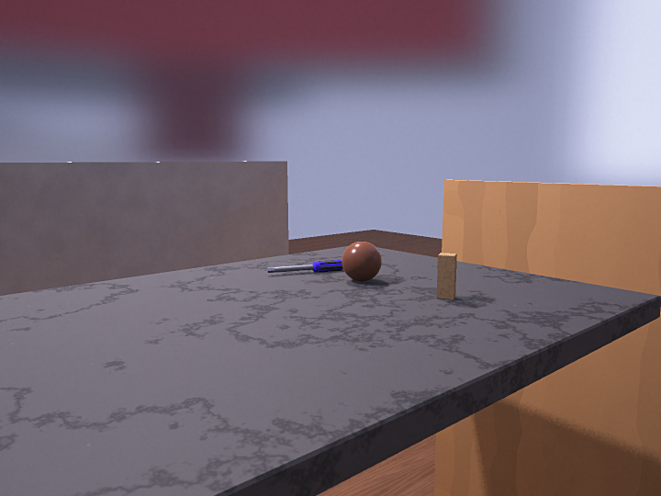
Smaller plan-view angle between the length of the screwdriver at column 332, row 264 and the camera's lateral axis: 19°
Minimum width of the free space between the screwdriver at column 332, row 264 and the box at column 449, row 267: 19.2 centimetres
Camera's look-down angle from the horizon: 9°
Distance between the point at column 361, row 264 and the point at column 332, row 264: 10.0 centimetres
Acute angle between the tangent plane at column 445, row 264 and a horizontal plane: 90°
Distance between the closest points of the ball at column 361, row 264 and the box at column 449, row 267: 9.8 centimetres
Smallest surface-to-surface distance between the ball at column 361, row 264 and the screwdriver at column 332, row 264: 4.5 centimetres
